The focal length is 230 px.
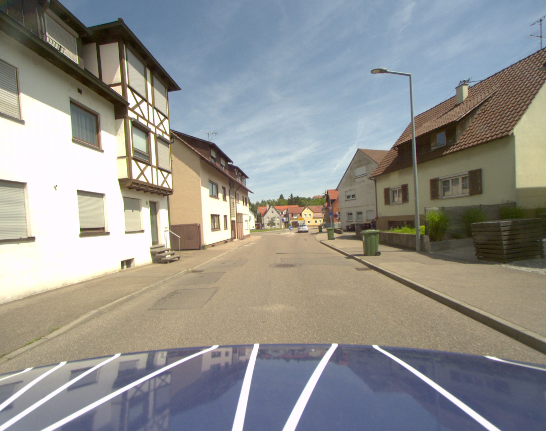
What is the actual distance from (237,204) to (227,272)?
18.9 metres

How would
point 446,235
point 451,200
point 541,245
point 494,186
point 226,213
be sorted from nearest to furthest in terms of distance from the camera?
point 541,245 < point 446,235 < point 494,186 < point 451,200 < point 226,213

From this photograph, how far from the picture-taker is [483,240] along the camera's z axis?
24.2ft

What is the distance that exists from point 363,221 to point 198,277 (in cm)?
2739

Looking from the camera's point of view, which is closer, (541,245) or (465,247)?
(541,245)

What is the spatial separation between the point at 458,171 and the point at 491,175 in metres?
1.66

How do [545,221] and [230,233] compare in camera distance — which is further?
[230,233]

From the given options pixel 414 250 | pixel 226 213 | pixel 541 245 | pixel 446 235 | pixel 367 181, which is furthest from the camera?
pixel 367 181

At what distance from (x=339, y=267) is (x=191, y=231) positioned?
11.3 m

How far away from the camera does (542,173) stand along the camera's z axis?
12.1m

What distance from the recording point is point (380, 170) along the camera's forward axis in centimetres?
2034

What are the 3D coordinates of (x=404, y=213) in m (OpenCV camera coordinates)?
(9.54, -0.10, 17.86)

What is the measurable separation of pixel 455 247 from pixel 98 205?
546 inches

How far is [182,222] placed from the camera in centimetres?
1652

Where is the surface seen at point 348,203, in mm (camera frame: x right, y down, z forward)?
(10486, -1614, 33690)

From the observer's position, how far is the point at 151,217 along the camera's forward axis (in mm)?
10768

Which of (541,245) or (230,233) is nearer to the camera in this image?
(541,245)

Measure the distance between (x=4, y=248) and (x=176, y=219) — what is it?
1187 cm

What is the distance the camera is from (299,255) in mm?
12384

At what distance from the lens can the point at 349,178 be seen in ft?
110

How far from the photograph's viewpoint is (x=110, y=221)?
26.1ft

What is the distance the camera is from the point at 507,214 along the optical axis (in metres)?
11.3

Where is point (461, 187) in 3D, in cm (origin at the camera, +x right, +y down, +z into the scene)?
(1064, -155, 1415)
